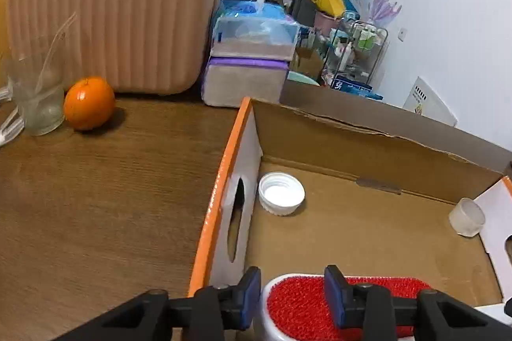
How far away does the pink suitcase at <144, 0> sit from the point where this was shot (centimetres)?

23.3 centimetres

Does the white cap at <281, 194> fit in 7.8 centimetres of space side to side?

yes

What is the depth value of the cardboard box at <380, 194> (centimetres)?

32.4 centimetres

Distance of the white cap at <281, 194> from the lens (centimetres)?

26.4 centimetres

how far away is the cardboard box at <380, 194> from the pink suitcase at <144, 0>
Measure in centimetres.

34.8 centimetres

